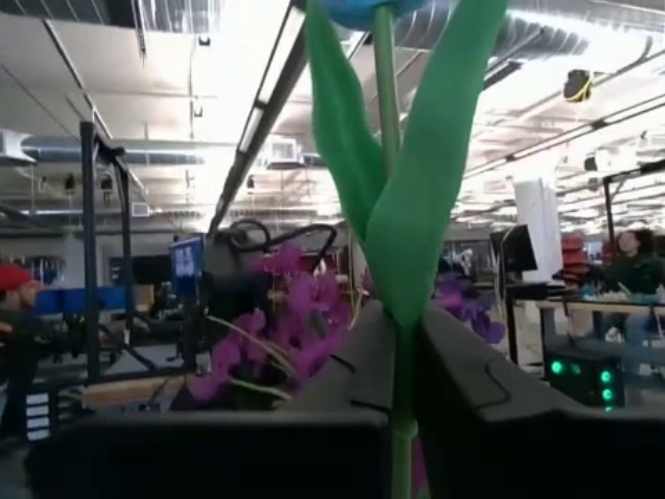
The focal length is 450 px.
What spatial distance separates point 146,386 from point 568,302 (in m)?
3.184

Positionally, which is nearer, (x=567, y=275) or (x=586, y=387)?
(x=586, y=387)

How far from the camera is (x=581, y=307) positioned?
344.5 cm

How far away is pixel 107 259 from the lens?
4.051m

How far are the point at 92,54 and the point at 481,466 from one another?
418.9 cm

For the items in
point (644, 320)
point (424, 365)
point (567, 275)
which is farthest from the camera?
point (567, 275)

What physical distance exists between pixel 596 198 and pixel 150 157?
15.033 ft

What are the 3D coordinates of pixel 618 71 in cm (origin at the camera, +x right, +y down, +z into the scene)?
(230.4, -143.3, 349.0)

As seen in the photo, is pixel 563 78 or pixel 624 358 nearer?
pixel 624 358

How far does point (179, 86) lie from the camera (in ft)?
12.851

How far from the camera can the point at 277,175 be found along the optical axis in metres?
4.966

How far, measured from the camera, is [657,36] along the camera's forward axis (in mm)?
3105

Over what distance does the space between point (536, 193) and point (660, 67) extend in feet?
4.729

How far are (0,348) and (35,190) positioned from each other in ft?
10.765

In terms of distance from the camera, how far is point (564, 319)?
12.134 feet

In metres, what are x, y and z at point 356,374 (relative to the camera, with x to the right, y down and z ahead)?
(0.004, 0.019, 0.068)

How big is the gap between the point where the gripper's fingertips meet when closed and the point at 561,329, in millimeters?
4128

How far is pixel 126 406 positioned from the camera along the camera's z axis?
5.865 feet

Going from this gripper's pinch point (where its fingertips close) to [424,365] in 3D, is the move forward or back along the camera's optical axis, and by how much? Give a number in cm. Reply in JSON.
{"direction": "back", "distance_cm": 2.4}

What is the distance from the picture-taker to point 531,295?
13.146ft

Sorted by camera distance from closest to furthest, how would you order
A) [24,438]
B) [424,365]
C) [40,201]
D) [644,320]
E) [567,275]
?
[424,365]
[24,438]
[644,320]
[567,275]
[40,201]

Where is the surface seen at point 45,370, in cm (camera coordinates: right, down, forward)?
(-121.1, 51.2, 192.5)

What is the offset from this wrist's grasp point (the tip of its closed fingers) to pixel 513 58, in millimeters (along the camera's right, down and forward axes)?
(1316, -1419, 3118)

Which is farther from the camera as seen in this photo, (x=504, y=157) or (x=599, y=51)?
(x=504, y=157)

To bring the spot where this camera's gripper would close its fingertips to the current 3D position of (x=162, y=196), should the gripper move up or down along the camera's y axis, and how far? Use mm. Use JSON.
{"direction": "up", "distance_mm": 576}

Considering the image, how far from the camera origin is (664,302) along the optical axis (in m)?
2.945

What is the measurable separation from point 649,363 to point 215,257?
359.2 centimetres
